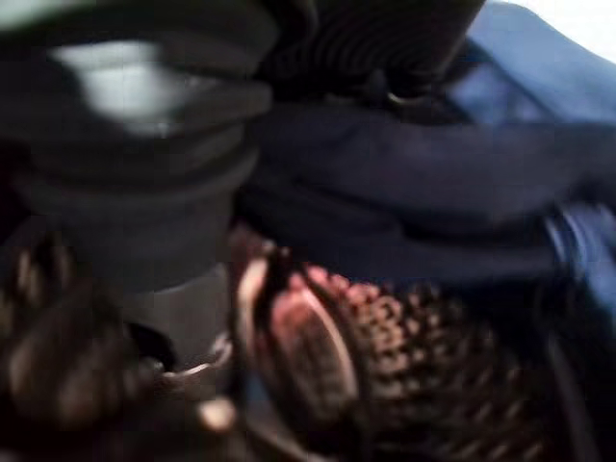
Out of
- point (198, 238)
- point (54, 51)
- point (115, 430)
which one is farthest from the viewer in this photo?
point (115, 430)

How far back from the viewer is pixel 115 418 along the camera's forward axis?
91mm

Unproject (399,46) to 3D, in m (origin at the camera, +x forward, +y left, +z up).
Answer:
(0.082, -0.029, 0.054)

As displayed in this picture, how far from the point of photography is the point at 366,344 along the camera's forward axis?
114mm

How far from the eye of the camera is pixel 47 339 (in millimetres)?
94

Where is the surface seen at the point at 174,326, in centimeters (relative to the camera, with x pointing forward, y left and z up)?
(7.6, 2.9, -2.0)

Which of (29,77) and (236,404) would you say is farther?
(236,404)

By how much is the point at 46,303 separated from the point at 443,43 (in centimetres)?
14.2

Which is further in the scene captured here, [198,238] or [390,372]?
[390,372]

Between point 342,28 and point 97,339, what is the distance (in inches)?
4.58

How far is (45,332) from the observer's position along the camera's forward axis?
3.72 inches

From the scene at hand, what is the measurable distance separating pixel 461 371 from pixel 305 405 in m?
0.059

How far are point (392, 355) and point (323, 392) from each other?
0.028m

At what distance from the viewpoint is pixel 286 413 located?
0.104 m

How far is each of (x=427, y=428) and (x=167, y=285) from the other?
100 millimetres

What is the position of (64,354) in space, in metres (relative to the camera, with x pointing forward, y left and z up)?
(0.095, 0.072, -0.034)

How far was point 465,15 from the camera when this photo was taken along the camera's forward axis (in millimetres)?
78

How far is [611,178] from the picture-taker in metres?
0.102

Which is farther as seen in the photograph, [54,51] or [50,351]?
[50,351]

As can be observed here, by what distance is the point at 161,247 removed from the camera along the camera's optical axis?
0.200ft

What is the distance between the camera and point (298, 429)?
0.334ft

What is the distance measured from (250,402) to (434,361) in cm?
6.8

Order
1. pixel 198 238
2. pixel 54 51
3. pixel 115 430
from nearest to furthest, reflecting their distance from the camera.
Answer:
pixel 54 51 → pixel 198 238 → pixel 115 430
